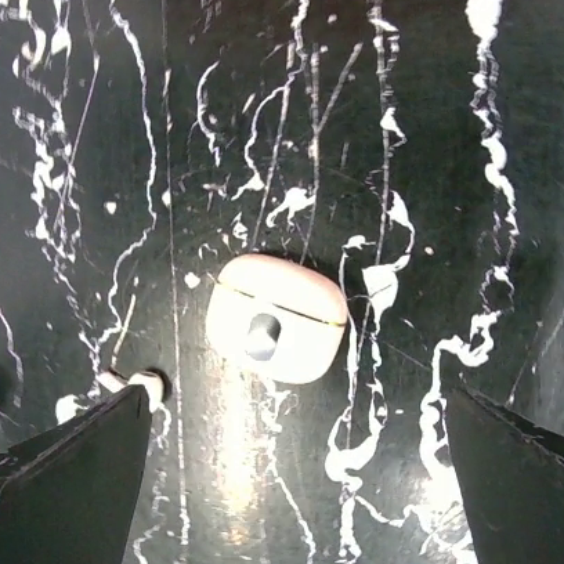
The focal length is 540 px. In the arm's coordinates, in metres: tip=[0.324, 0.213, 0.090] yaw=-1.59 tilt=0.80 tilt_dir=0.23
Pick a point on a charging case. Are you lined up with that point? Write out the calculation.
Charging case: pixel (277, 318)
Going straight down, the gripper lands at: (335, 363)
Error right in the picture ≈ -0.020 m
Error up in the picture ≈ 0.018 m
Picture right, in the arm's axes = (cos(yaw), sin(yaw)) = (cos(-1.59), sin(-1.59)) = (-0.019, -1.000)
Picture up, in the arm's axes = (-sin(yaw), cos(yaw)) = (1.000, -0.019)
Move = error right × picture right + error up × picture up = -0.020 × (-0.019, -1.000) + 0.018 × (1.000, -0.019) = (0.018, 0.020) m
New position = tip + move = (0.324, 0.213) + (0.018, 0.020) = (0.342, 0.233) m
Length of the move = √(0.018² + 0.020²) = 0.027 m
Lined up (within 0.02 m)? 0.027 ≥ 0.02, so no
